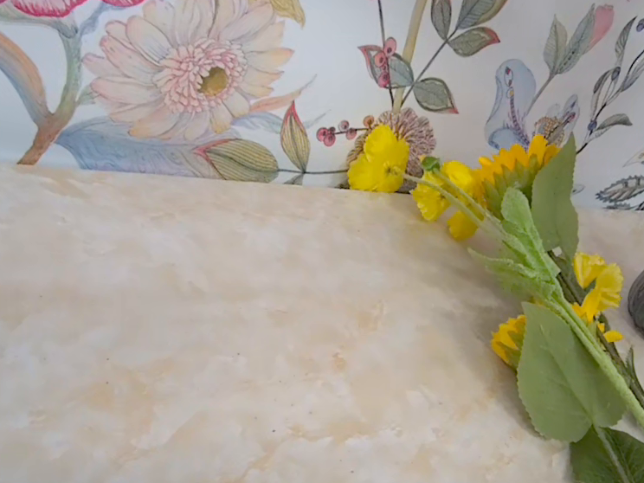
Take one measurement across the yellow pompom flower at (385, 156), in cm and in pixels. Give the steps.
Actual size ~ 5.4 cm
Edges: (367, 190), (397, 135)
Apparent size = sqrt((397 - 367)**2 + (190 - 135)**2) = 63 px
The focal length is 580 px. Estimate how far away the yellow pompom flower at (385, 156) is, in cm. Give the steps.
Depth = focal length * actual size / apparent size = 580 * 5.4 / 63 = 49.7 cm
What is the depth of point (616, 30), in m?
0.581
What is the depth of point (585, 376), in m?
0.395
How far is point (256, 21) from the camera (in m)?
0.417
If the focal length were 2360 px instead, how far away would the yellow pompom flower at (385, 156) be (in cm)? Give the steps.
Depth = focal length * actual size / apparent size = 2360 * 5.4 / 63 = 202.3 cm
